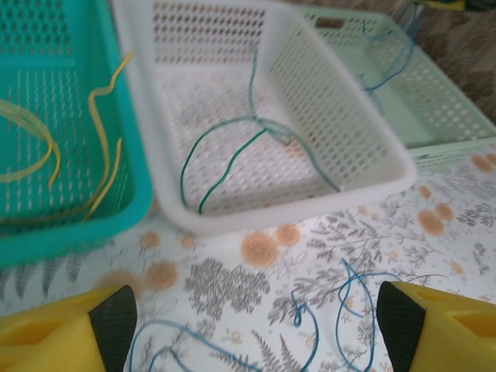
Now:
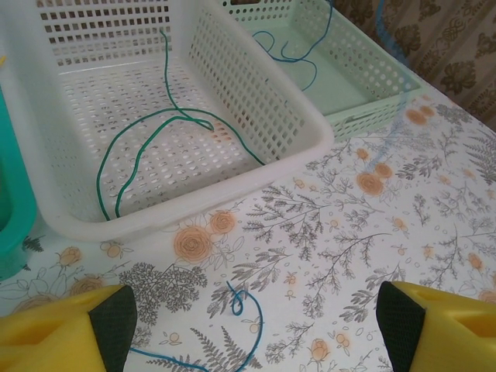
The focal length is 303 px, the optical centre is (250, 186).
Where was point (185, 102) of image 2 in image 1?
[263, 113]
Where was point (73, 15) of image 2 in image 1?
[180, 19]
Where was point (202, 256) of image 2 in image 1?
[267, 263]
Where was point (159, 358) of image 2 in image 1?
[221, 353]
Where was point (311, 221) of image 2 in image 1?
[371, 249]
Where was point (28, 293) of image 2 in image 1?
[111, 266]
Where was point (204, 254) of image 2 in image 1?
[269, 262]
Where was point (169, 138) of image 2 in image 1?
[246, 145]
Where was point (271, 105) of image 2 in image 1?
[352, 130]
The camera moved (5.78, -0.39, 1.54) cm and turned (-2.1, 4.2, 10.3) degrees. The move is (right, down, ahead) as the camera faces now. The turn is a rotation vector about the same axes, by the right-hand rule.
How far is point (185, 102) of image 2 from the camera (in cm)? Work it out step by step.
Same point in image 1: (263, 113)
Lens distortion: small
Corrected for the turn = (263, 113) rotated by (2.1, -4.2, -10.3) degrees = (227, 102)
Disparity in x = 227 - 185 = 42 px
Pixels from centre = 227 - 250 = -23 px
Depth = (focal length × move right - pixels from centre × move ahead) / disparity = (303 × 5.78 - (-23) × 1.54) / 42 = (1751.34 - (-35.42)) / 42 = 1786.76 / 42 = 42.5 cm
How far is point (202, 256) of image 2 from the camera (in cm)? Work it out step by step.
Same point in image 1: (267, 263)
Lens distortion: small
Corrected for the turn = (267, 263) rotated by (2.1, -4.2, -10.3) degrees = (257, 249)
Disparity in x = 257 - 202 = 55 px
Pixels from centre = 257 - 250 = 7 px
Depth = (focal length × move right - pixels from centre × move ahead) / disparity = (303 × 5.78 - 7 × 1.54) / 55 = (1751.34 - 10.78) / 55 = 1740.56 / 55 = 31.6 cm
